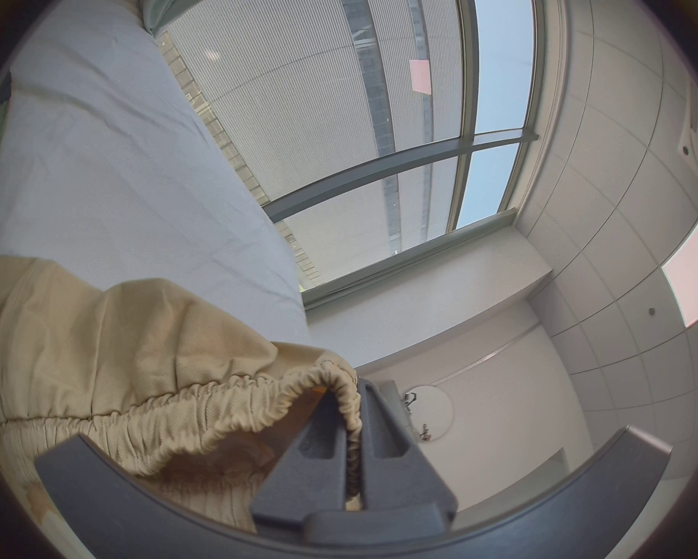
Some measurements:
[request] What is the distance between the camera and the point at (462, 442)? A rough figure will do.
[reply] Its depth is about 65 inches.
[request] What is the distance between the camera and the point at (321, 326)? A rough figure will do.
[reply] Its depth is about 79 inches.
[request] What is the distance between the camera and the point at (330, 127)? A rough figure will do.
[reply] Its depth is about 40 inches.
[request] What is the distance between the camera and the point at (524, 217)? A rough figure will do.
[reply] Its depth is about 74 inches.
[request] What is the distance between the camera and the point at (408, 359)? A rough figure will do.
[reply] Its depth is about 88 inches.
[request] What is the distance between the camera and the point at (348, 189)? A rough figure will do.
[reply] Its depth is about 50 inches.
